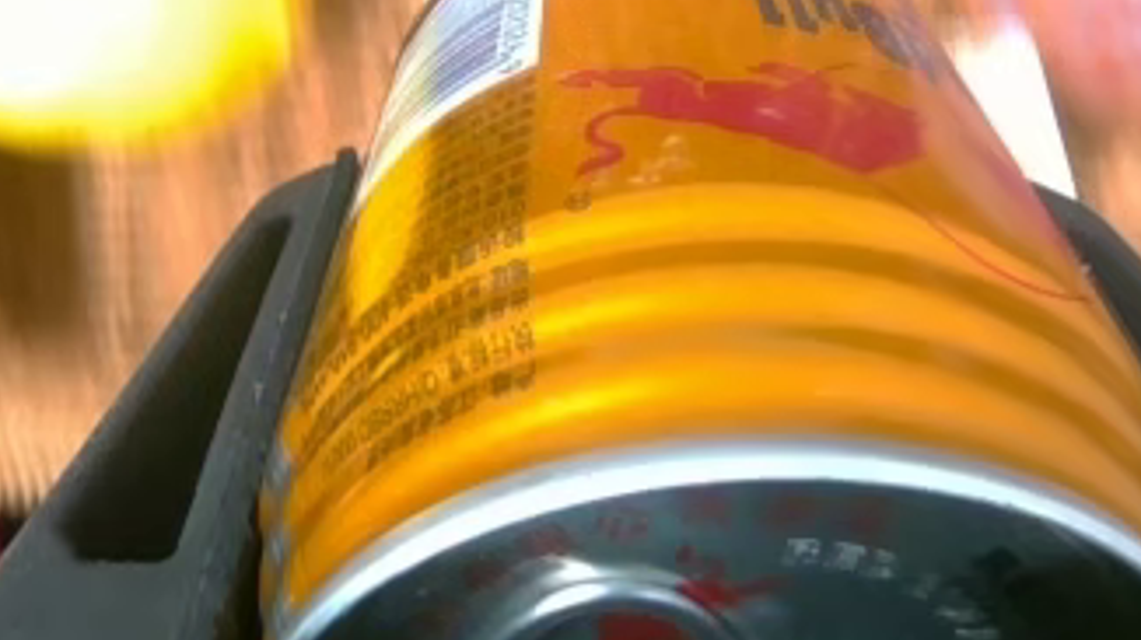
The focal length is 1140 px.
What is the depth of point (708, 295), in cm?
7.1
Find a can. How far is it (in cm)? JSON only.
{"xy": [726, 589], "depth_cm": 7.0}
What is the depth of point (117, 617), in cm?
7.4
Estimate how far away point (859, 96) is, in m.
0.09
